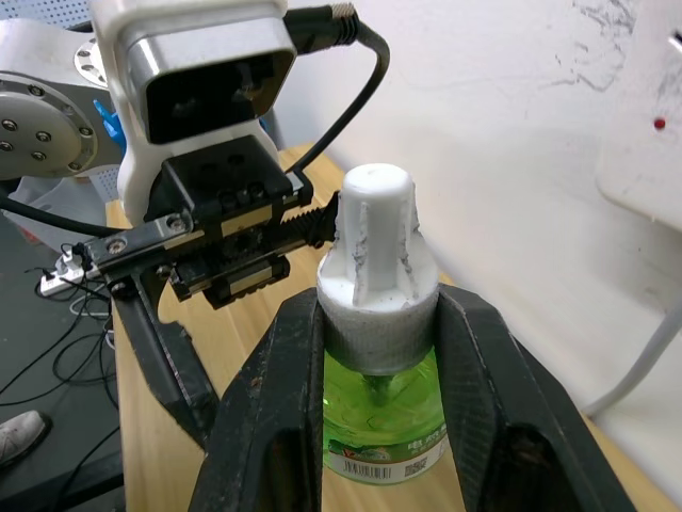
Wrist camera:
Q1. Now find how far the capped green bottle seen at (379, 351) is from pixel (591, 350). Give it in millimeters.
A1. 269 millimeters

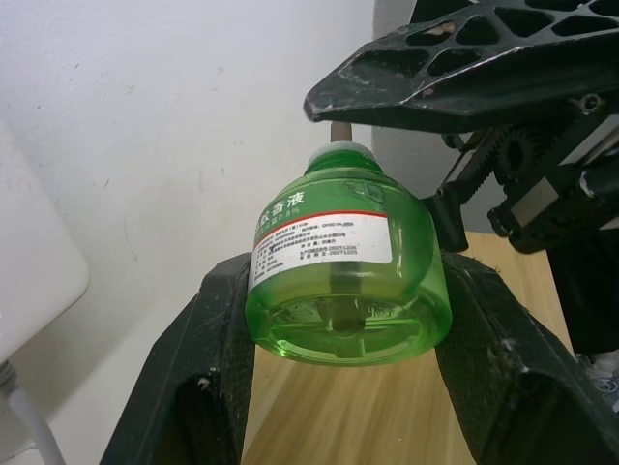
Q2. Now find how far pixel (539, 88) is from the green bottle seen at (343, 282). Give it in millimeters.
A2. 56 millimeters

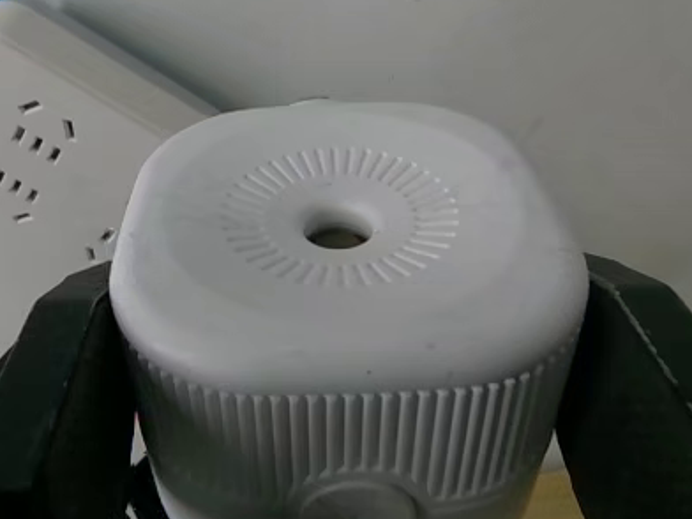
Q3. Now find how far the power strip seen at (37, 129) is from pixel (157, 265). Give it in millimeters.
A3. 152 millimeters

